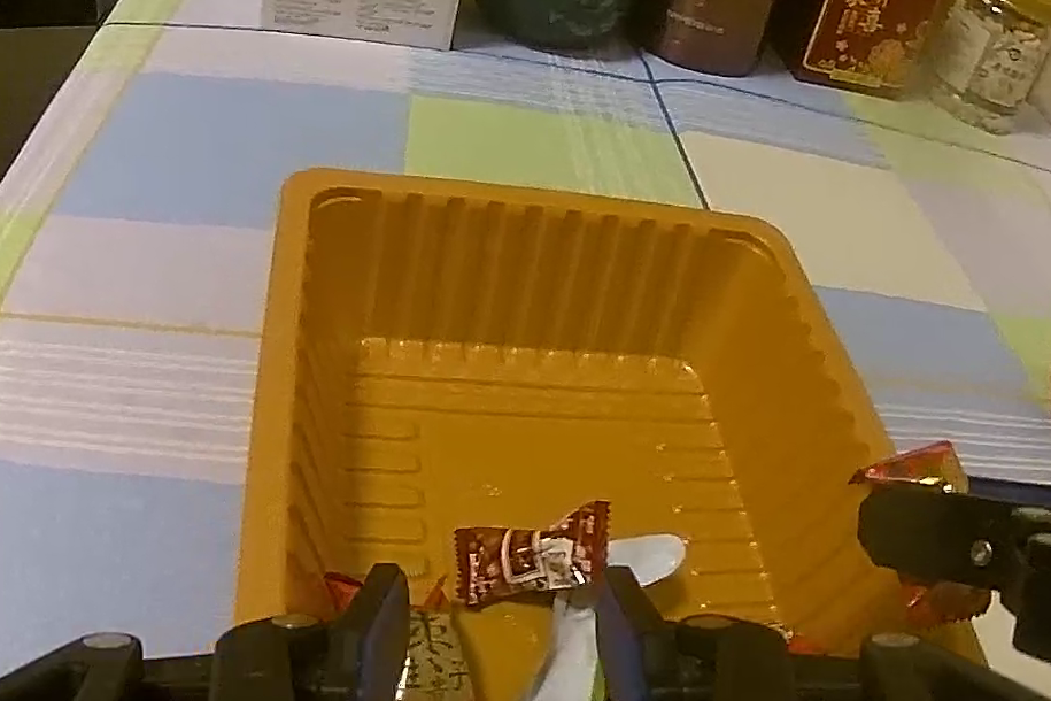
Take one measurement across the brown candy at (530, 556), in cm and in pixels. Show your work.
True span ≈ 5.2 cm
Opposite edges: (455, 572), (608, 541)
Span in pixels = √((608 − 455)² + (572 − 541)²) = 156 px
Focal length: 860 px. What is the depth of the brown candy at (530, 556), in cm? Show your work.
Depth = focal length × true span / span in pixels = 860 × 5.2 / 156 = 28.7 cm
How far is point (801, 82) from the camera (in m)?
0.637
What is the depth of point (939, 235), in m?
0.516
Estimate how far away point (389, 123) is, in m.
0.480
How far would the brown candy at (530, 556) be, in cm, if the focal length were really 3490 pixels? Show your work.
Depth = focal length × true span / span in pixels = 3490 × 5.2 / 156 = 116.3 cm
